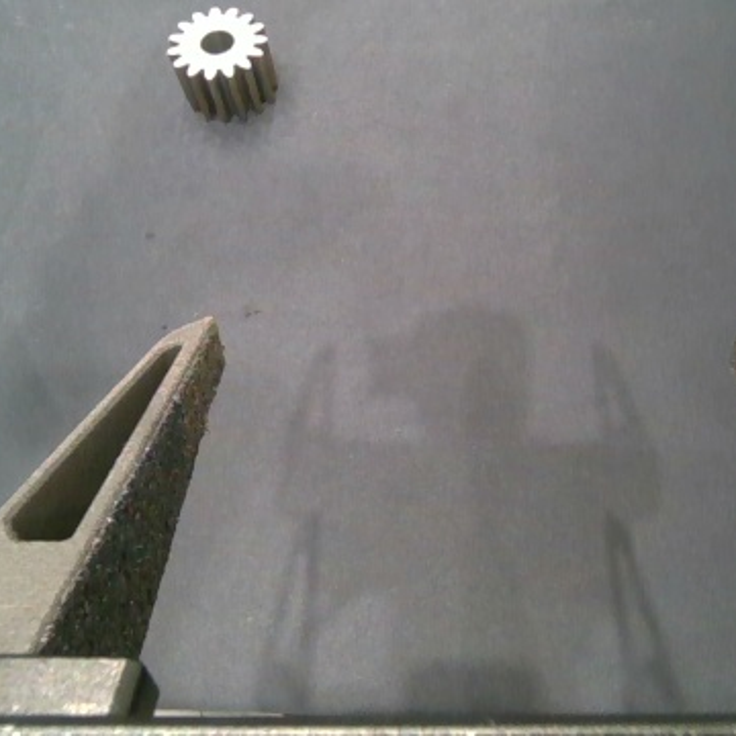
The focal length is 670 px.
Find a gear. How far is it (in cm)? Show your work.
Position in the image: (223, 64)
Edges: (178, 76), (269, 53)
Span in the image = sqrt((269 - 178)^2 + (76 - 53)^2) = 94 px
Physical span: about 3.9 cm
Distance = focal length * physical span / span in the image = 670 * 3.9 / 94 = 27.8 cm
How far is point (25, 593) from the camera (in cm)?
7.0
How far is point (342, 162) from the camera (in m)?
0.284
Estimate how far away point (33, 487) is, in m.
0.082
